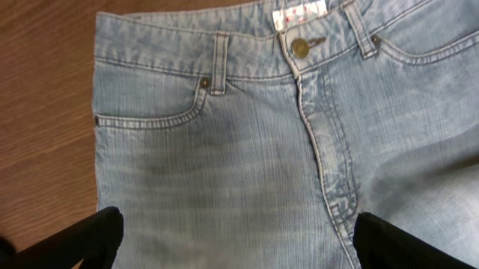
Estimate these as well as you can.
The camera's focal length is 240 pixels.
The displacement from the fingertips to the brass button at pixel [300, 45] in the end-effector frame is 0.06 m right, 0.05 m up and 0.17 m forward.
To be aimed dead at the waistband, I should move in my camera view up.
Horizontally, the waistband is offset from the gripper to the left.
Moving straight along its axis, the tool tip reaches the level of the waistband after 0.18 m.
